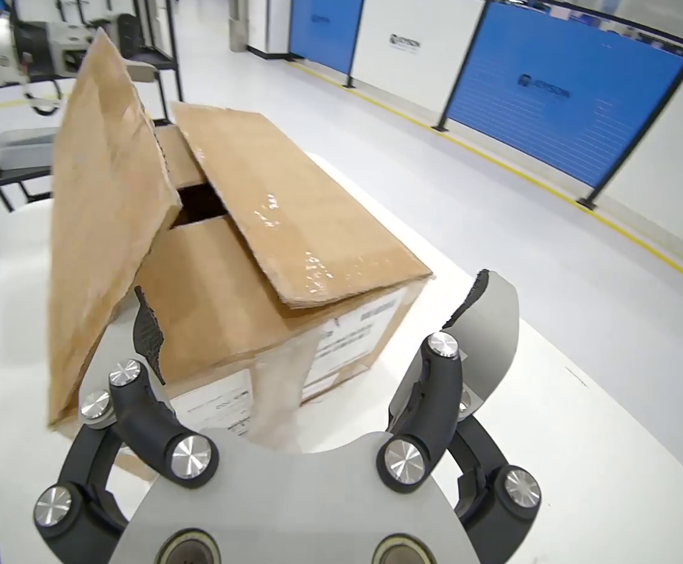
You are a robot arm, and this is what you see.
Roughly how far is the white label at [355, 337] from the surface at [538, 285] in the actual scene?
Estimated: 5.3 ft.
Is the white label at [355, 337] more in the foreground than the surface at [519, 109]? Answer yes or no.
yes
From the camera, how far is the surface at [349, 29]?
The surface at [349, 29] sits about 10.0 ft away.
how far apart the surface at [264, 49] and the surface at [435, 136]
About 9.1 ft, straight-line.
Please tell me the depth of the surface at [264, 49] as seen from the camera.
11.8 ft.
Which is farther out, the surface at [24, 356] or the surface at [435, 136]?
The surface at [435, 136] is farther.
